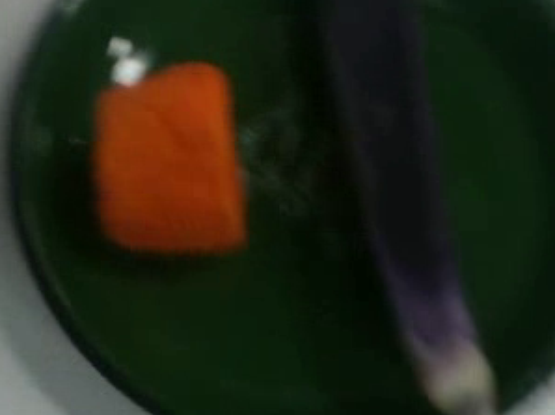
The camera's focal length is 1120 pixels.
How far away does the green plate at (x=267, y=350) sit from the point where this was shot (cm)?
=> Approximately 38.8 centimetres
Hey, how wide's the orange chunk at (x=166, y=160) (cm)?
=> Approximately 4.8 centimetres
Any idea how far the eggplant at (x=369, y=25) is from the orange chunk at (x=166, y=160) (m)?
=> Approximately 0.087 metres
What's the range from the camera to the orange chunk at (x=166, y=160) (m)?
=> Approximately 0.370 metres
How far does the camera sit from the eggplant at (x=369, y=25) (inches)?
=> Approximately 15.3 inches
